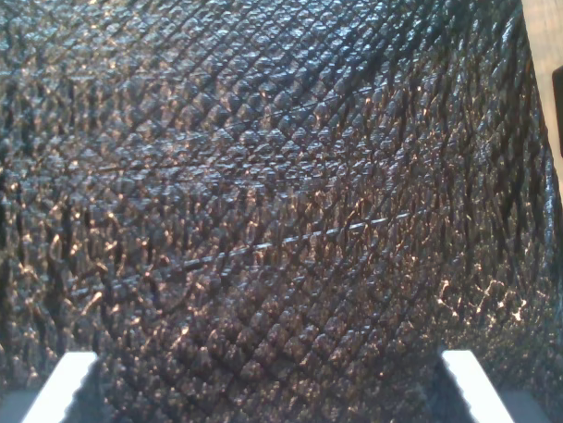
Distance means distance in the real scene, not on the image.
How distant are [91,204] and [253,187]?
0.218 feet

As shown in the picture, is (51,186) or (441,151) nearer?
(51,186)

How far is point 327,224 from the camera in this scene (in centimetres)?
24.7

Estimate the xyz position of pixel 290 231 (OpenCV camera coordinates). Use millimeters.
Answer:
(4, 9, 242)

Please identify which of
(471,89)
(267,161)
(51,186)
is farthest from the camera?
(471,89)

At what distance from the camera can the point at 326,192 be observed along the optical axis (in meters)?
0.252

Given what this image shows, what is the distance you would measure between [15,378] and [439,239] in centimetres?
18.3

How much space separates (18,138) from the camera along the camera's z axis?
8.91 inches

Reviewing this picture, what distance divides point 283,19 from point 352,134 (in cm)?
6.5

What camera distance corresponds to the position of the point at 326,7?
0.280 m

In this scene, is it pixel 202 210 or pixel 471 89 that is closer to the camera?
pixel 202 210

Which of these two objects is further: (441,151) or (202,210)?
(441,151)

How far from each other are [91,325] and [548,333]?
7.82 inches

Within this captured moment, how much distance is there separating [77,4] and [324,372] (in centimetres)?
18.8

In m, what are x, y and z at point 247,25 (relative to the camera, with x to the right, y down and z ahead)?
(-0.016, -0.087, 0.265)

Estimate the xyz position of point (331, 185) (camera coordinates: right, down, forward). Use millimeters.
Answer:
(22, -12, 253)

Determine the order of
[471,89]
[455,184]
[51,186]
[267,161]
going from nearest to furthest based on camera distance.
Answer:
1. [51,186]
2. [267,161]
3. [455,184]
4. [471,89]

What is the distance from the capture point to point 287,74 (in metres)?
0.264

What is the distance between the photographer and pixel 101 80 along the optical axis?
0.240 meters

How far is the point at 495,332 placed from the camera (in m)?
0.252

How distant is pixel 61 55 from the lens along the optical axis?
0.240 m

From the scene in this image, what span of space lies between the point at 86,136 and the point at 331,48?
0.122 metres

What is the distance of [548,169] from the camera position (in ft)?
0.964
